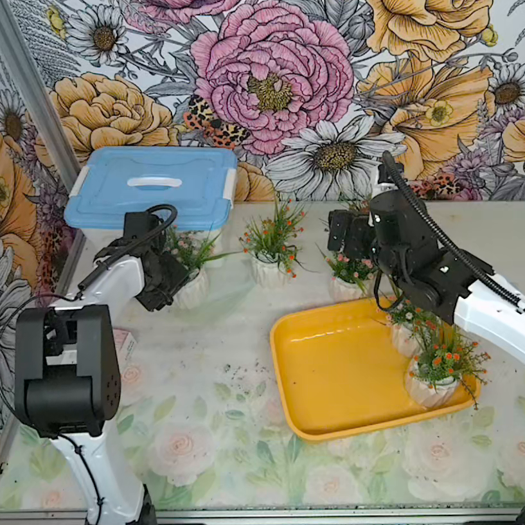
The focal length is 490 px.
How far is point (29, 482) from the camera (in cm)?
82.5
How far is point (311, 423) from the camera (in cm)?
87.3
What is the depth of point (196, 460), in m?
0.846
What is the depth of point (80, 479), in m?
0.583
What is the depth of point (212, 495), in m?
0.811
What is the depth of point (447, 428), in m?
0.886
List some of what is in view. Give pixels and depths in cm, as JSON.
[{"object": "yellow plastic tray", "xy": [339, 371], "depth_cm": 94.7}]
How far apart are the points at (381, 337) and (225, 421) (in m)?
0.348
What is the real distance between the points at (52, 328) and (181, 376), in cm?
43.7
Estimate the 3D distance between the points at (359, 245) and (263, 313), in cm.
37.8
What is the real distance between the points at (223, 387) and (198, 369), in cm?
6.4
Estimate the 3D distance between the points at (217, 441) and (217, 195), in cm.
47.5
